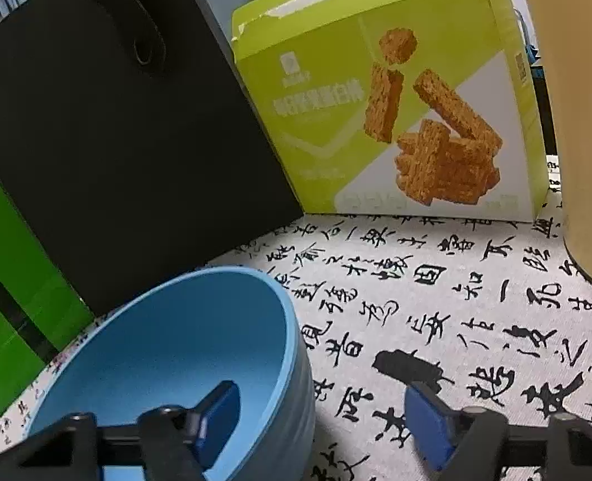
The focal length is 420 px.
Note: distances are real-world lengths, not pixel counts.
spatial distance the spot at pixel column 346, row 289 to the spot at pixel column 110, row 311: 286mm
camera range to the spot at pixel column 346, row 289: 274mm
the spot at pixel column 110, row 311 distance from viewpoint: 424mm
